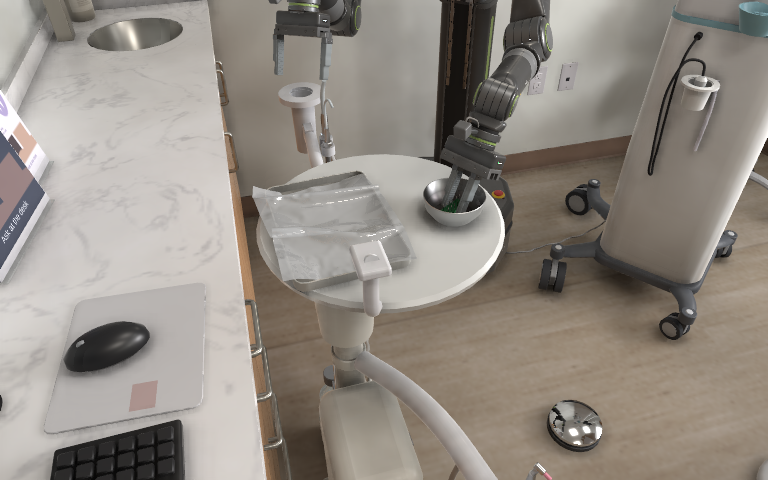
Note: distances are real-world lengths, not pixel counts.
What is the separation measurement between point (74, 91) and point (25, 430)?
94.4 centimetres

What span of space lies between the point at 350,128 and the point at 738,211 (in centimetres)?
165.8

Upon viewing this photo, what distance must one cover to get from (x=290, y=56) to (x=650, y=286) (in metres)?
1.54

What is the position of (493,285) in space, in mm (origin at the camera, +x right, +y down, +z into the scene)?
(398, 165, 2111)

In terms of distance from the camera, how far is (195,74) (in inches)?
56.18

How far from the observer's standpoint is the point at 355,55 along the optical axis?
213.3 cm

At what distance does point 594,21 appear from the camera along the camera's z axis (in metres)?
2.31

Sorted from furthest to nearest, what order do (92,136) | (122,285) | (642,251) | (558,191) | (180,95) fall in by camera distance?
(558,191) > (642,251) > (180,95) > (92,136) > (122,285)

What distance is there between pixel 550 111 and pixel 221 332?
209.5 cm

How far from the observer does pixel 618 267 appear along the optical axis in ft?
6.57

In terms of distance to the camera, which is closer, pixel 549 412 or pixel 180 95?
pixel 180 95

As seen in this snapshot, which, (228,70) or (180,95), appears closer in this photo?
(180,95)

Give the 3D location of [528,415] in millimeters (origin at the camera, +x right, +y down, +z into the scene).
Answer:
(421, 512, 1694)

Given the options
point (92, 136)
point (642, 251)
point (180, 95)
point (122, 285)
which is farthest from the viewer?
point (642, 251)

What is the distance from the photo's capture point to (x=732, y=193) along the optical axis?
167.0 centimetres

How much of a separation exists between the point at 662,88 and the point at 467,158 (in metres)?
0.87

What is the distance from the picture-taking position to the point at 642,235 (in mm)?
1894

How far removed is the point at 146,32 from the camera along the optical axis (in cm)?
176.3

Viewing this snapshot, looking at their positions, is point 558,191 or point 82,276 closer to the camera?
point 82,276

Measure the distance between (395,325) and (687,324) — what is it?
0.93 meters

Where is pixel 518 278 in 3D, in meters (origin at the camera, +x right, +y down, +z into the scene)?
(0.495, 0.142, 2.138)

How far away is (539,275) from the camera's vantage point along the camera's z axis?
214.9 cm

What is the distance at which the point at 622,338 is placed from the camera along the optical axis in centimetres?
191.4
